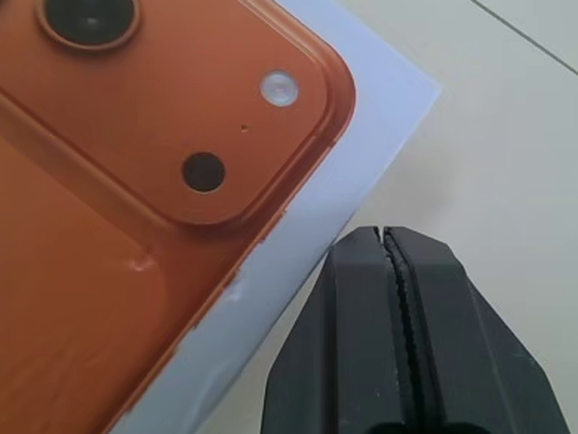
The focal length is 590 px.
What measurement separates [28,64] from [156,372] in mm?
54

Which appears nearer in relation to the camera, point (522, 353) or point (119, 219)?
point (522, 353)

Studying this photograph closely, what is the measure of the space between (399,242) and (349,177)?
1.6 cm

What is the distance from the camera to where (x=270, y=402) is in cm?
6.5

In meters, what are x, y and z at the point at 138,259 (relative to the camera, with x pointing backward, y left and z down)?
(-0.092, 0.023, 0.007)

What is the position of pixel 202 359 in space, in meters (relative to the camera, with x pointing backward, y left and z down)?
(-0.089, 0.013, 0.021)

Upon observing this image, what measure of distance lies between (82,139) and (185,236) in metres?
0.023

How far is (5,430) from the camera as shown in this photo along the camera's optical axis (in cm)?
8.2

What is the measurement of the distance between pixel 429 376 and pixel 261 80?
61 mm

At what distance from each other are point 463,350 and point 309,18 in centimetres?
7.1

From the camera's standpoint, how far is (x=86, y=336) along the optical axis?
88 mm

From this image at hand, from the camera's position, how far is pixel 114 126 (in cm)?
9.8

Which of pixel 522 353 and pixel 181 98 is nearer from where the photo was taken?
pixel 522 353

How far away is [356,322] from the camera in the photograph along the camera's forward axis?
7.0 centimetres

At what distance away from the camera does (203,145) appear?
9.9 centimetres

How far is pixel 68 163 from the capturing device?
95mm

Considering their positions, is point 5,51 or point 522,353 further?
point 5,51

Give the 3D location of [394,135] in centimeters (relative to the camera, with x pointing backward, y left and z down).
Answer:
(-10.6, -2.0, -1.5)

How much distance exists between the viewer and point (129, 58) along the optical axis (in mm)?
101

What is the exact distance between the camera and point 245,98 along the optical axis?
102 millimetres
